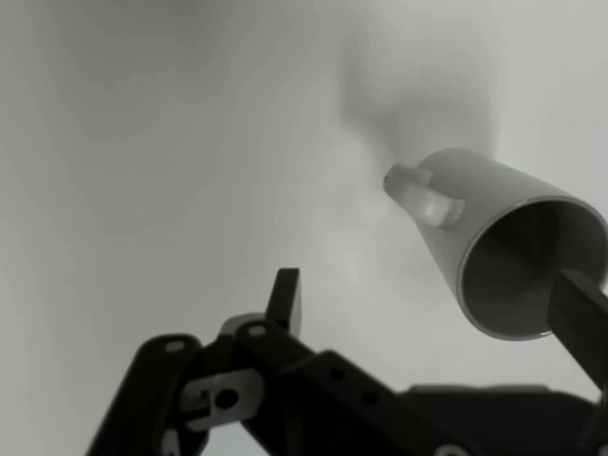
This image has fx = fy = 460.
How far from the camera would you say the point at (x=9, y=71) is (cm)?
Somewhere near 29.1 cm.
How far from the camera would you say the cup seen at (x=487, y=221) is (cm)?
Somewhere near 21.0 cm.
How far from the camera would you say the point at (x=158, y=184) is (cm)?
Somewhere near 32.4 cm.
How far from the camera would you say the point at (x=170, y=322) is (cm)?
Somewhere near 37.0 cm.
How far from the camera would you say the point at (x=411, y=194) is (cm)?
Somewhere near 23.1 cm.
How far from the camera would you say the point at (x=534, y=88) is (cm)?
Somewhere near 31.0 cm.
